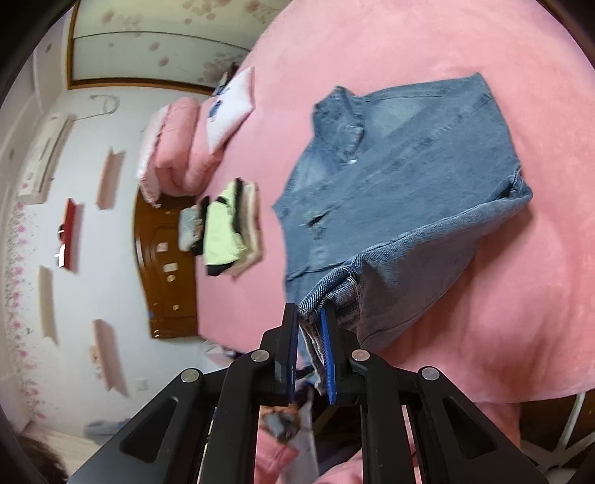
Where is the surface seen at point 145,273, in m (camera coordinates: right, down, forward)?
(-1.362, 0.180, 1.711)

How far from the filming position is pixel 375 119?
47.2 cm

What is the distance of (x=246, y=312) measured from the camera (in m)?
1.070

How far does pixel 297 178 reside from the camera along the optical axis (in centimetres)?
71.8

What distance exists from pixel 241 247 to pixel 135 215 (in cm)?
152.2

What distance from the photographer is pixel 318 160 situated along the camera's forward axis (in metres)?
0.639

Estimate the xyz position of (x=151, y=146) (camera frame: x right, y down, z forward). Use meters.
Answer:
(-1.181, -0.852, 1.408)

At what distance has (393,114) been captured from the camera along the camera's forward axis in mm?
425

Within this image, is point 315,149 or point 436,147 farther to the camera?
point 315,149

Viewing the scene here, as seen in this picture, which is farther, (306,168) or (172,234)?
(172,234)

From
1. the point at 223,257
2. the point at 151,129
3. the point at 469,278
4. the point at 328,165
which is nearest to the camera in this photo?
the point at 469,278

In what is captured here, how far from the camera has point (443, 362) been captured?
1.219 feet

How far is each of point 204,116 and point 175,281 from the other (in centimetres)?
143.8

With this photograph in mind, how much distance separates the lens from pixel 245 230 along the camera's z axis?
38.12 inches

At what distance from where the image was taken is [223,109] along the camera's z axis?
1242mm

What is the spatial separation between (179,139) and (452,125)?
180.2 cm

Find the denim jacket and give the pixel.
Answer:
(409, 179)

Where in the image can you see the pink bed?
(409,45)

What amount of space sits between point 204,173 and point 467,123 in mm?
1715
